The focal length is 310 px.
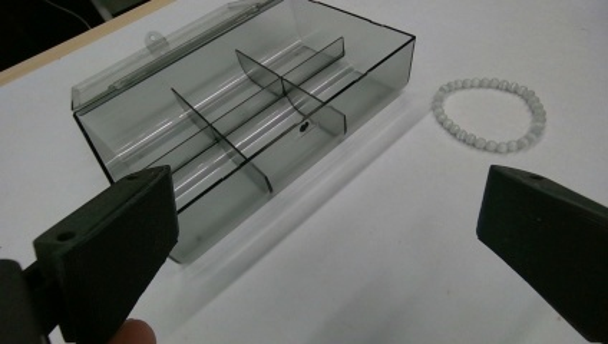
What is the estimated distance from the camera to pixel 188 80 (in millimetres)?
238

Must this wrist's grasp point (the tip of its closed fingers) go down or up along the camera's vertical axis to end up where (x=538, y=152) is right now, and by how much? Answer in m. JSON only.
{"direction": "up", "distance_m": 0.019}

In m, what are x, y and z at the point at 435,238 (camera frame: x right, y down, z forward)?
(0.066, 0.033, 0.156)

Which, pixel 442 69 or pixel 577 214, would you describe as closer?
pixel 577 214

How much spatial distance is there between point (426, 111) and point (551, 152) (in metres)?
0.07

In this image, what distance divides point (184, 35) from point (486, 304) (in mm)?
341

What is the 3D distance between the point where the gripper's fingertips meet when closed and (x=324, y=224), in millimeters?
61

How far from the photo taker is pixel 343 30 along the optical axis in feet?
0.74

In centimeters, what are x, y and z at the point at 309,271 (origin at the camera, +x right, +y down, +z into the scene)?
(0.2, 5.0, 15.6)

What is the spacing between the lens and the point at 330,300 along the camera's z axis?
146mm

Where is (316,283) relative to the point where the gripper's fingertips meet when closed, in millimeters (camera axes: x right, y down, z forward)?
(-4, 47, 39)

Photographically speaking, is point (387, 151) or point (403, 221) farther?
point (387, 151)

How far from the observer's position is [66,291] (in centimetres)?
5.4

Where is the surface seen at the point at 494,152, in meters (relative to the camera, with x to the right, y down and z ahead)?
(0.110, -0.011, 0.179)

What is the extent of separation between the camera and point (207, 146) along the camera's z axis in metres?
0.21

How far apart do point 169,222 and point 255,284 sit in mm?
83

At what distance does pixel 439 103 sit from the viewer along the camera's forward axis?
0.20 meters

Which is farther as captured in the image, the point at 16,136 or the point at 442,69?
the point at 16,136

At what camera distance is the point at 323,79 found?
238 mm

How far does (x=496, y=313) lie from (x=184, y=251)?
0.14m

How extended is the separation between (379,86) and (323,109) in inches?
1.91

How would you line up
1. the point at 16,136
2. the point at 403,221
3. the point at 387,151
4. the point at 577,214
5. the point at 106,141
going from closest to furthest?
the point at 577,214, the point at 403,221, the point at 387,151, the point at 106,141, the point at 16,136

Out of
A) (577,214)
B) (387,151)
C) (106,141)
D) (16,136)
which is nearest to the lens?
(577,214)

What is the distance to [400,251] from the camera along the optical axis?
15.5 centimetres

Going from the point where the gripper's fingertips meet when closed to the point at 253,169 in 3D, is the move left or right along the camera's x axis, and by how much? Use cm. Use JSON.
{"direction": "left", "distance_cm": 3.5}

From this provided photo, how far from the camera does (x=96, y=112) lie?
0.21 meters

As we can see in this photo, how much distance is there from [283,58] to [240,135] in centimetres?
9.6
